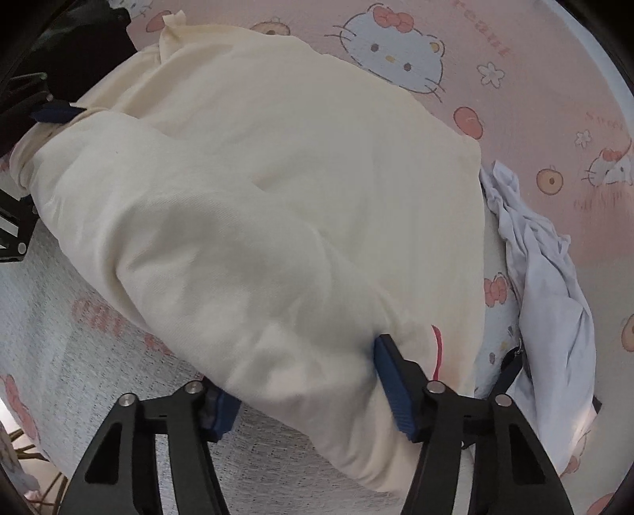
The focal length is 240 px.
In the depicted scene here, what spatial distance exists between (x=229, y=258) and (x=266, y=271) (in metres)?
0.014

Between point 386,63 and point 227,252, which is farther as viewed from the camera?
point 386,63

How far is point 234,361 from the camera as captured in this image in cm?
7.6

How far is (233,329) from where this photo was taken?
0.258 feet

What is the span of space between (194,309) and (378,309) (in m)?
0.080

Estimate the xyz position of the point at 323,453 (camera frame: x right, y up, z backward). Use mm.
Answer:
(2, -83, -90)

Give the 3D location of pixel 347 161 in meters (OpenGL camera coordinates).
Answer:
(0.022, 0.083, -0.175)

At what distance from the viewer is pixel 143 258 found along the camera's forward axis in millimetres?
75

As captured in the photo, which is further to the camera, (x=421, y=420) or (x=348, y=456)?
(x=348, y=456)

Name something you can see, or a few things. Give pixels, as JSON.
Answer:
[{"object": "crumpled pale blue garment", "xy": [547, 277]}]

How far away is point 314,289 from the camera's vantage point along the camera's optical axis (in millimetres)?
96

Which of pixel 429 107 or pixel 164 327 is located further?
pixel 429 107

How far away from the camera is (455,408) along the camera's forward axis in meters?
0.059

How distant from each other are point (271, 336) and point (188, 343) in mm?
30

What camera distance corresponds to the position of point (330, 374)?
8.9 centimetres

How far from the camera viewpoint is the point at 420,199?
0.616ft

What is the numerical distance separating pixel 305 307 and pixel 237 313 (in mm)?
26

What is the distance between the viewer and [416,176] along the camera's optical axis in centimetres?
19.5
